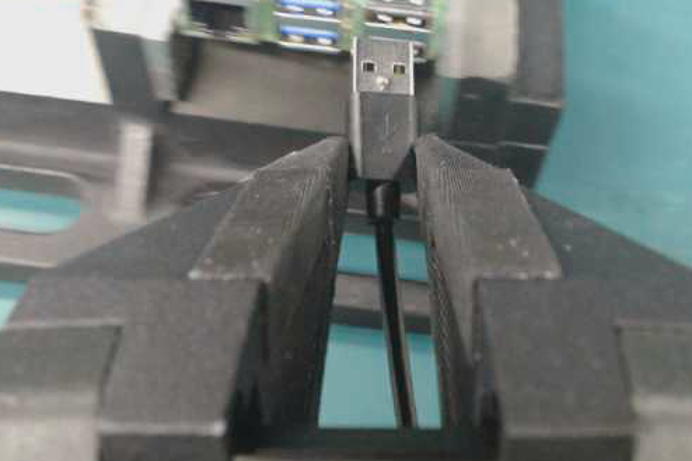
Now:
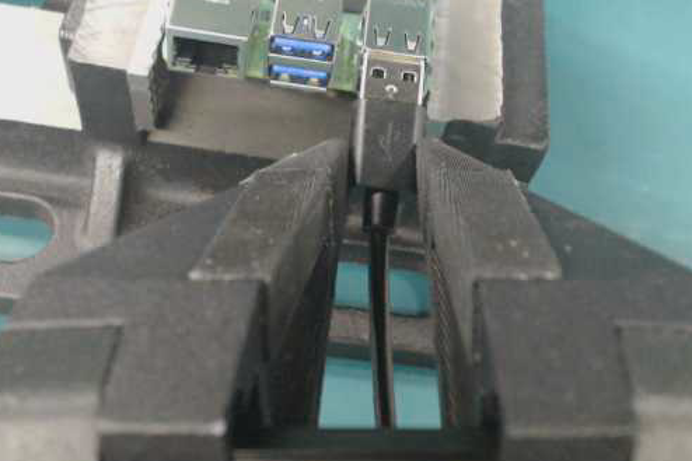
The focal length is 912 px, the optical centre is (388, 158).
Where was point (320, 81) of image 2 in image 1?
[330, 41]
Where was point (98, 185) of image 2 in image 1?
[126, 160]
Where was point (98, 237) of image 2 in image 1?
[129, 211]
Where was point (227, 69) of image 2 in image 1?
[239, 32]
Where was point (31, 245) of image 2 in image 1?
[65, 219]
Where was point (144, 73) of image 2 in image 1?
[163, 39]
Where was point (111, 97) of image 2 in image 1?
[133, 65]
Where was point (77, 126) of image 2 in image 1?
[106, 101]
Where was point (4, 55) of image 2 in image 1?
[36, 36]
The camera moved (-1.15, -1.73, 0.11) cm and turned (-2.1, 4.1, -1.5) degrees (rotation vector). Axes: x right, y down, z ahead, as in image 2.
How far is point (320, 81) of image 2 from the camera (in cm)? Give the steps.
Match in image 1: (330, 41)
Lens distortion: small
Without the rotation = (330, 41) rotated by (2.1, -4.1, 1.5) degrees = (267, 4)
Shift in y = 4 − 81 = -77 px
Pixels from centre = 4 − 158 = -154 px
Depth = (focal length × move down − pixels from centre × move ahead) / shift = (912 × (-1.73) − (-154) × 0.11) / (-77) = (-1577.76 − (-16.94)) / (-77) = -1560.82 / (-77) = 20.3 cm
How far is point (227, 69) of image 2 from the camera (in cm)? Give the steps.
Match in image 1: (239, 32)
Lens distortion: small
Without the rotation = (239, 32) rotated by (2.1, -4.1, 1.5) degrees = (174, -9)
Shift in y = -9 − 69 = -78 px
Pixels from centre = -9 − 158 = -167 px
Depth = (focal length × move down − pixels from centre × move ahead) / shift = (912 × (-1.73) − (-167) × 0.11) / (-78) = (-1577.76 − (-18.37)) / (-78) = -1559.39 / (-78) = 20.0 cm
